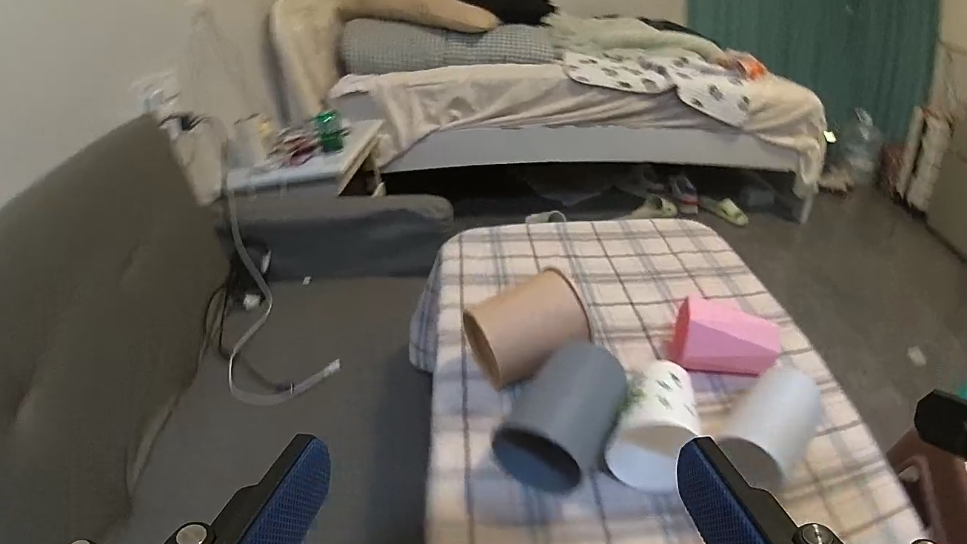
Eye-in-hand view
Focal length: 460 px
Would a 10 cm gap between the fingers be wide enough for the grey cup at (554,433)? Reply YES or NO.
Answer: YES
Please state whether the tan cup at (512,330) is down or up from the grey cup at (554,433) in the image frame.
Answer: up
